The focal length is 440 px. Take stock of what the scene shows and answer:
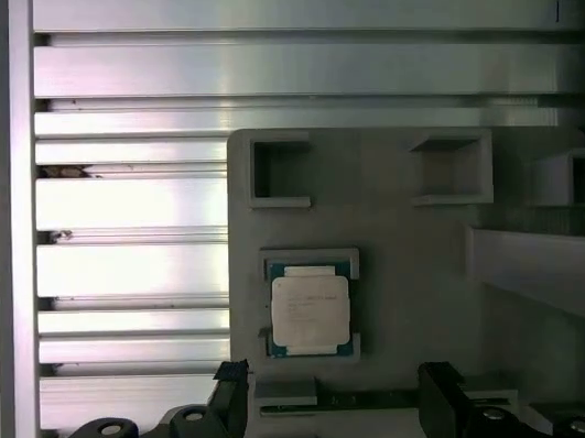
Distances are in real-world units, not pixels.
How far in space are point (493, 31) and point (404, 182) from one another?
0.361ft

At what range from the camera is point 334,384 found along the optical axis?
0.258m

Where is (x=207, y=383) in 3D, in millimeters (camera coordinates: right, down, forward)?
(-51, 98, 264)

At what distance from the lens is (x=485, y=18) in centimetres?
25.8

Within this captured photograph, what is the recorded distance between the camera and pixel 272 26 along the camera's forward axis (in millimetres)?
260

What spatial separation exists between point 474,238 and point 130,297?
0.678ft

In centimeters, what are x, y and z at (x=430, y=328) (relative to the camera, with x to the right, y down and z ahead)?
(8.2, 6.5, 25.7)

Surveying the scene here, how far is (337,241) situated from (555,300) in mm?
119

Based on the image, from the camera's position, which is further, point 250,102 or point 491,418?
point 250,102

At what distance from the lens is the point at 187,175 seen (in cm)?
26.4

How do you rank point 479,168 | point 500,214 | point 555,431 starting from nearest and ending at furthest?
1. point 555,431
2. point 479,168
3. point 500,214

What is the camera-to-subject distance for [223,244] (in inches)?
10.34

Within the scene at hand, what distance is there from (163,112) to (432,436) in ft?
0.722

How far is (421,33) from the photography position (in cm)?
26.0

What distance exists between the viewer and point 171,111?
0.262 m

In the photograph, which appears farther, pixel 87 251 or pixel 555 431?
pixel 87 251

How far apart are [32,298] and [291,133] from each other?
185 mm

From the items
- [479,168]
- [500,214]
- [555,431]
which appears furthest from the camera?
[500,214]

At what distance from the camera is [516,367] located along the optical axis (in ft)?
0.845

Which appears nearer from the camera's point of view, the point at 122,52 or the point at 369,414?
the point at 369,414

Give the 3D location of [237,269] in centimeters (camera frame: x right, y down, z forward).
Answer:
(-3.2, 2.9, 25.8)

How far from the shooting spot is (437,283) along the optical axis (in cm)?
25.7

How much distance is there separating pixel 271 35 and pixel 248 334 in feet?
0.587
